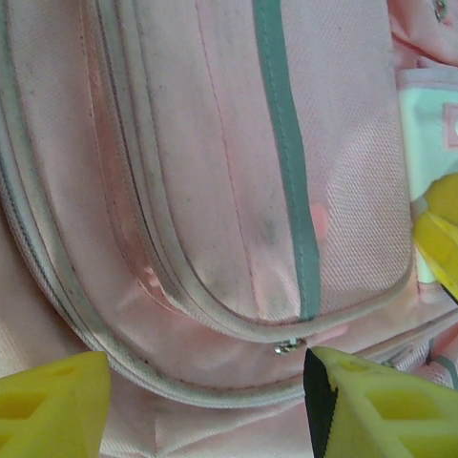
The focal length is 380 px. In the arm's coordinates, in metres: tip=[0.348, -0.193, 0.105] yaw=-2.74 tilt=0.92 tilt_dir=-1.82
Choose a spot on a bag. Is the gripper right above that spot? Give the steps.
Bag: pixel (191, 161)
Where the gripper would land: (161, 362)
Error right in the picture ≈ -0.003 m
Error up in the picture ≈ 0.056 m
Picture right, in the arm's axes = (cos(yaw), sin(yaw)) = (cos(-2.74), sin(-2.74)) = (-0.920, -0.391)
Picture up, in the arm's axes = (-sin(yaw), cos(yaw)) = (0.391, -0.920)
Move = error right · picture right + error up · picture up = -0.003 · (-0.920, -0.391) + 0.056 · (0.391, -0.920) = (0.025, -0.050) m
Goal = tip + move = (0.348, -0.193) + (0.025, -0.050) = (0.373, -0.243) m
Length of the move = √(0.025² + (-0.050)²) = 0.056 m
Lined up (within 0.02 m)? 0.056 ≥ 0.02, so no
